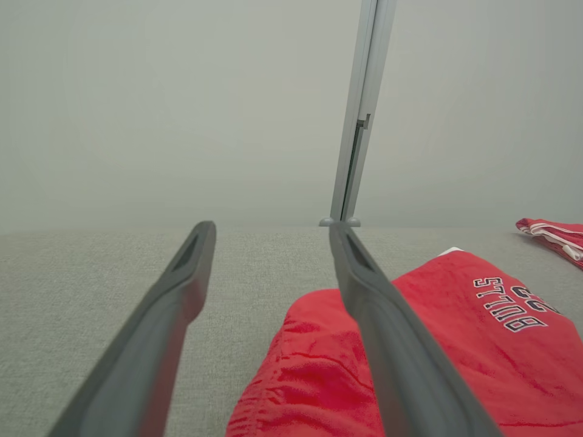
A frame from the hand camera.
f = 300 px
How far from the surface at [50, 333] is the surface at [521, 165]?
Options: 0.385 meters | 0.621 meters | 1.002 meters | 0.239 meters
1.002 meters
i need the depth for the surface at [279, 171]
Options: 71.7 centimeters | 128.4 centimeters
71.7 centimeters
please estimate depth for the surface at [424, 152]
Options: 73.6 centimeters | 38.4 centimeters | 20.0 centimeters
73.6 centimeters
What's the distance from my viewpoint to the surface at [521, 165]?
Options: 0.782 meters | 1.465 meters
0.782 meters
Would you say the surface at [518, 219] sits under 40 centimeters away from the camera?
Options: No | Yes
No
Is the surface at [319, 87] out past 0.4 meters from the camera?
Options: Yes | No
Yes
